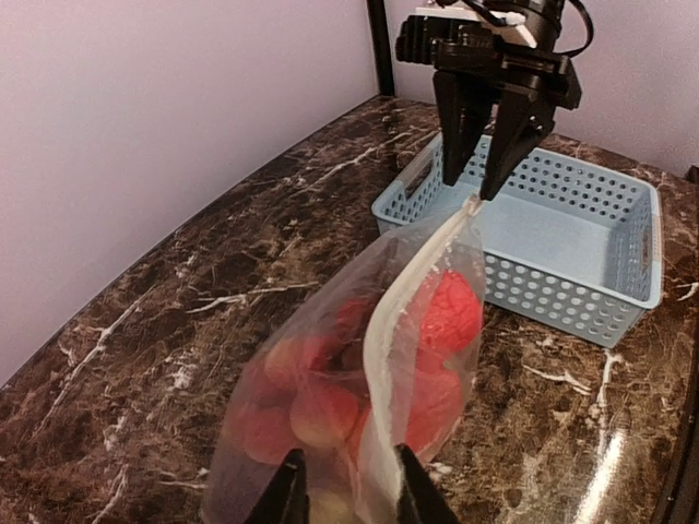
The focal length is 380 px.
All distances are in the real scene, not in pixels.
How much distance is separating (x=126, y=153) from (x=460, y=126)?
1.558ft

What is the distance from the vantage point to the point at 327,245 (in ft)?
1.577

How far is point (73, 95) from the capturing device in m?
0.388

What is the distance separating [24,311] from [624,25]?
1091 mm

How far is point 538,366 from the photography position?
31.2cm

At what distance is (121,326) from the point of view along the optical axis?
442 millimetres

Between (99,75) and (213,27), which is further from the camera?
(213,27)

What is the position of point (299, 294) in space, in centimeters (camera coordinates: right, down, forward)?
(-4.7, 3.5, 43.0)

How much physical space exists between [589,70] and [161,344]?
834mm

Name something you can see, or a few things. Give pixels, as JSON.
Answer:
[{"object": "bag", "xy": [317, 338]}, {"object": "zipper", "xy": [383, 328]}]

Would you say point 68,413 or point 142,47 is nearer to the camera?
point 68,413

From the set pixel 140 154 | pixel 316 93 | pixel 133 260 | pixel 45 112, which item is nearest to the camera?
pixel 45 112

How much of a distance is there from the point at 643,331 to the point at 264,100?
68.2 cm

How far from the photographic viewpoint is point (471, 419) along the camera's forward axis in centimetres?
29.2

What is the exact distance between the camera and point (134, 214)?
52.9 centimetres

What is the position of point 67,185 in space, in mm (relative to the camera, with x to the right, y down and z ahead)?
(-390, -113, 429)

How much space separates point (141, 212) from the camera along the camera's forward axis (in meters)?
0.537

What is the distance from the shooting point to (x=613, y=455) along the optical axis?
23.3cm
